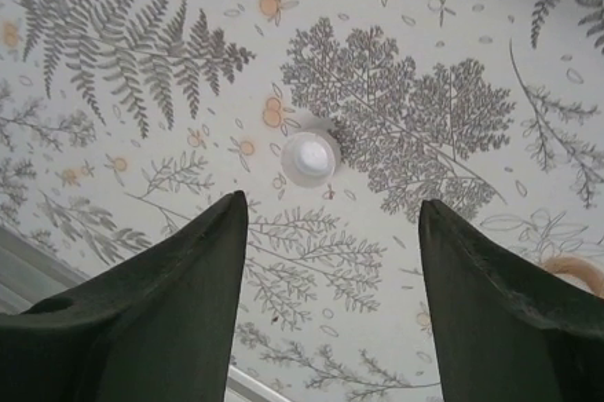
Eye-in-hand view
How wide do my fingers need to spread to hold the white bottle cap? Write numbers in words.
three centimetres
In this picture, how far from the camera is the white bottle cap? Write numbers in words.
twenty-eight centimetres
